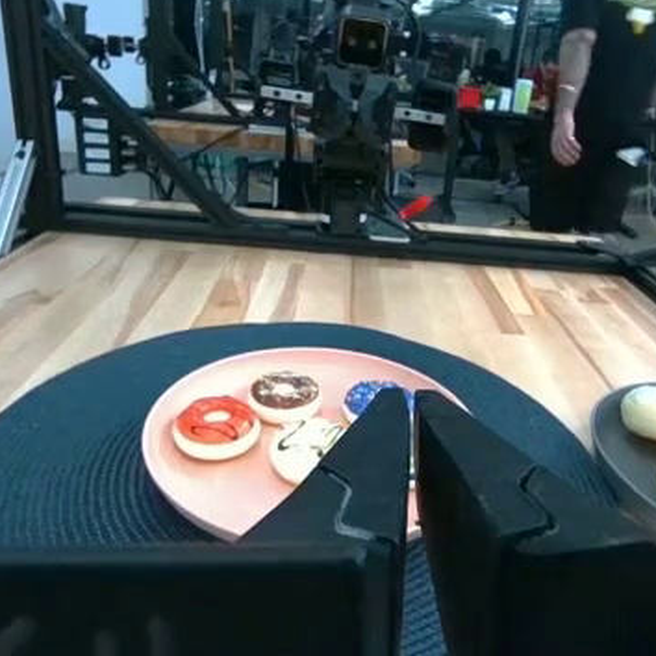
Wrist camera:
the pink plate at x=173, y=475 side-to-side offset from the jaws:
left 5 inches
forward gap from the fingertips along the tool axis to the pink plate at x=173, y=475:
7 inches
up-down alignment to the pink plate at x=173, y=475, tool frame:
down 5 inches
